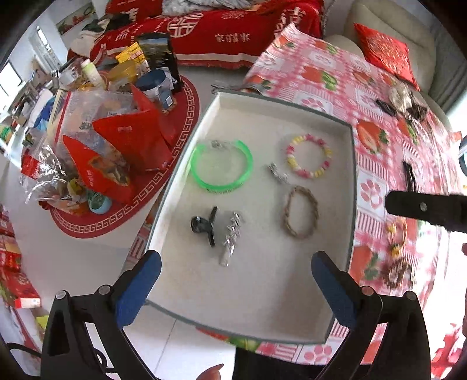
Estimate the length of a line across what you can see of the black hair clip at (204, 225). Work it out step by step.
Actual size ≈ 2.4 cm
Opposite edges: (191, 224), (213, 226)
Size in pixels = √((213 - 191)² + (226 - 224)²) = 22 px
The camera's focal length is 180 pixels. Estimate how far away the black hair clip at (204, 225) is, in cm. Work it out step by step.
Distance = focal length · actual size / size in pixels = 180 · 2.4 / 22 = 19.6 cm
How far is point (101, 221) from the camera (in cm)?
41.6
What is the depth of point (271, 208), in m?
0.207
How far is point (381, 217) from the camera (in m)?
0.203
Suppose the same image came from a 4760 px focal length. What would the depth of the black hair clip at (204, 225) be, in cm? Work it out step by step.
Distance = focal length · actual size / size in pixels = 4760 · 2.4 / 22 = 519.3 cm
